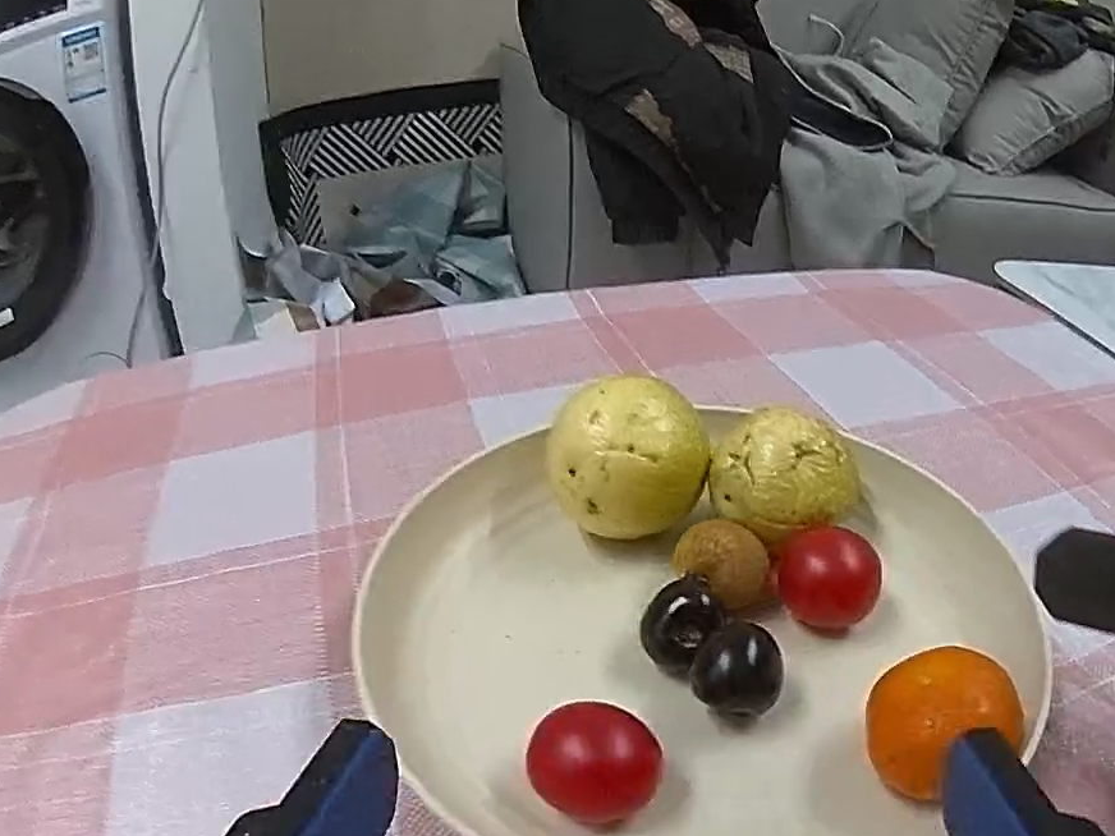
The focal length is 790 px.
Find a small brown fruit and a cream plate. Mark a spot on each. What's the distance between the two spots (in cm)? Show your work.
Small brown fruit: pixel (717, 563), depth ~ 22.8 cm
Cream plate: pixel (434, 638), depth ~ 22.2 cm
Gap in the image plane ~ 8.6 cm
Depth gap = 22.8 - 22.2 = 0.6 cm
Total distance = sqrt(gap in the image plane**2 + depth gap**2) = sqrt(8.6**2 + 0.6**2) = 8.6 cm
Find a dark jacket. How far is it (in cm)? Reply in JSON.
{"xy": [648, 88], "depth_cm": 87.4}
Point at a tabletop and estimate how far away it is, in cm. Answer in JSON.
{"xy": [115, 534], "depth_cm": 26.1}
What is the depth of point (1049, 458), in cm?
33.3
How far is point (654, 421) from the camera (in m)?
0.24
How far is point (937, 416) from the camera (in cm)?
35.8
